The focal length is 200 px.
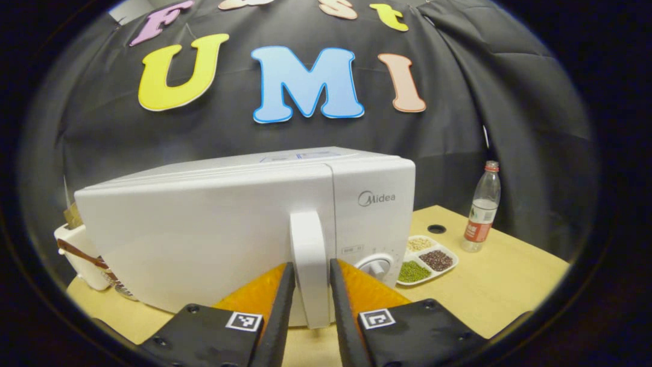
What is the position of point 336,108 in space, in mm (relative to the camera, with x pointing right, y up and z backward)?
(37, 269, -567)

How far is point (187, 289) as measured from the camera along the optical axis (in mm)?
138

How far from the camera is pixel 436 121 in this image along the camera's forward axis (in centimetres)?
67.5

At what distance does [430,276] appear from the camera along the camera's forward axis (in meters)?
0.294

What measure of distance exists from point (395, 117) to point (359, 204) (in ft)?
1.984

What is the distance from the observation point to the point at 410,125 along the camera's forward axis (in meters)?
0.649

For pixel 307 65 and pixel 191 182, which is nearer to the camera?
pixel 191 182

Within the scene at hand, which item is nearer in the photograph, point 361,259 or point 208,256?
point 208,256

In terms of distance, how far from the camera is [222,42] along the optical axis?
418 mm

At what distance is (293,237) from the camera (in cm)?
12.2

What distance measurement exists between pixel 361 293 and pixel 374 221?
79mm

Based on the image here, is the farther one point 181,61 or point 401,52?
point 401,52

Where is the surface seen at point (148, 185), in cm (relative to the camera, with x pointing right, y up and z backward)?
(-15.1, -0.4, -11.3)

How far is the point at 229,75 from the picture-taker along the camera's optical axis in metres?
0.459

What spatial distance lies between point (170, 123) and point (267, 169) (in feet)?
1.772

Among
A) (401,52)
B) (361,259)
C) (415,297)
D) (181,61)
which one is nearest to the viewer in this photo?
(361,259)

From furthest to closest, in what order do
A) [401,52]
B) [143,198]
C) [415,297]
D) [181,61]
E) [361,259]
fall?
[401,52]
[181,61]
[415,297]
[361,259]
[143,198]

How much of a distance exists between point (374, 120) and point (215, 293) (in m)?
0.658

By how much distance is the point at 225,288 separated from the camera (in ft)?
0.473

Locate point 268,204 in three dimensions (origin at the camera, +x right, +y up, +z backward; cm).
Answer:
(-4.1, -1.8, -13.5)

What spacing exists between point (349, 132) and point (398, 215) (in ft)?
1.566

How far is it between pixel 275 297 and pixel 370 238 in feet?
0.341

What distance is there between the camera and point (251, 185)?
0.424 feet
